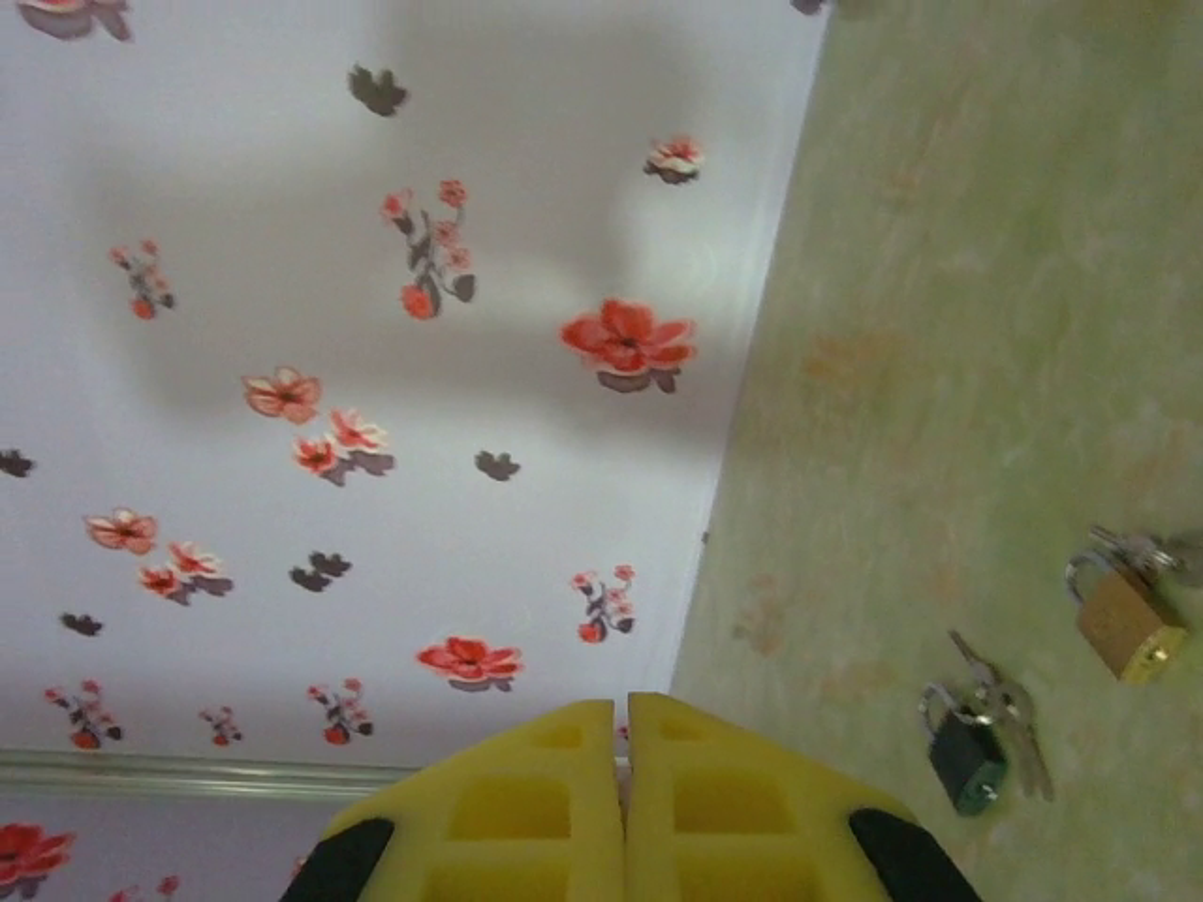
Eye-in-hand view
Q: How long is the small black padlock at (967, 760) in reality? I need it in cm. Round it. Write numbers in words.
A: five centimetres
Q: Before the grasp: does the small brass padlock at (1124, 621) fit within a 1 centimetre grip aperture?
A: no
Q: depth from camera for the small brass padlock at (1124, 621)
I need it in cm. Round it. Write numbers in words.
A: twenty-two centimetres
Q: Could you work out the distance between the small brass padlock at (1124, 621) and the small black padlock at (967, 760)? I need it in cm. Round it. Write numbers in words.
A: nine centimetres
Q: i need the depth for the small black padlock at (967, 760)
I need it in cm. Round it. Write numbers in words.
A: twenty-eight centimetres
Q: What would the small brass padlock at (1124, 621) measure tip to tip? I need it in cm. Round it. Write numbers in words.
A: four centimetres
